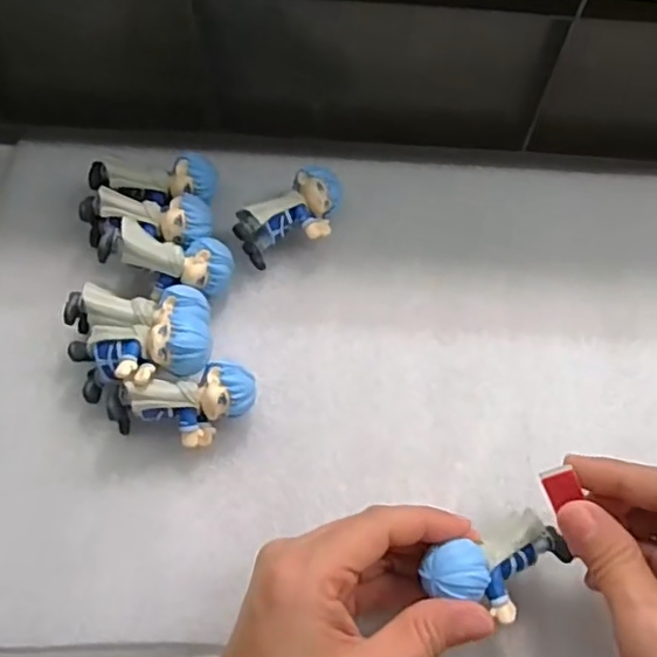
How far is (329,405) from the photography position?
0.33 metres

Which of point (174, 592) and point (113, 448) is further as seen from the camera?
point (113, 448)

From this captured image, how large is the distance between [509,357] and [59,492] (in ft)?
0.73

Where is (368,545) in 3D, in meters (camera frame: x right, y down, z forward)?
(0.016, 0.078, 0.247)

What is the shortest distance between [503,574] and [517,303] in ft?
0.48

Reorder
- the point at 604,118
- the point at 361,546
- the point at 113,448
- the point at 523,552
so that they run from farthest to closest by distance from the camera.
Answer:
the point at 604,118
the point at 113,448
the point at 523,552
the point at 361,546

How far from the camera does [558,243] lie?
0.38m

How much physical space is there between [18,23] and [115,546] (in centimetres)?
26.8

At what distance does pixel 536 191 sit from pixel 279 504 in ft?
0.78

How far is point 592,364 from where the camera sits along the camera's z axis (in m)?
0.34

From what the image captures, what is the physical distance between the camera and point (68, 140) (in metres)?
0.40

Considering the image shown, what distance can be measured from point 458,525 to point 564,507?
41mm

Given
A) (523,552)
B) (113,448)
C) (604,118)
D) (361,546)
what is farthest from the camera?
(604,118)

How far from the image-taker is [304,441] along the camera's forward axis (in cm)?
32.4

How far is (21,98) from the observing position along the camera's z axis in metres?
0.39

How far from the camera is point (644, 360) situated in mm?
342

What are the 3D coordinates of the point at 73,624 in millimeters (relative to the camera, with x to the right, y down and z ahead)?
(-102, 121, 285)

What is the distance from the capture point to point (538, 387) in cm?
33.4

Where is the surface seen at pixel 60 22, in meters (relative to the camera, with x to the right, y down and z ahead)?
(-0.141, -0.164, 0.370)

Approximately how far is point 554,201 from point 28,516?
1.054 ft

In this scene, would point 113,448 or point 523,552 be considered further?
point 113,448

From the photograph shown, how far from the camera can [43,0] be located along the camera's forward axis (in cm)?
35.9

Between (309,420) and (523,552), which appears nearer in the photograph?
(523,552)
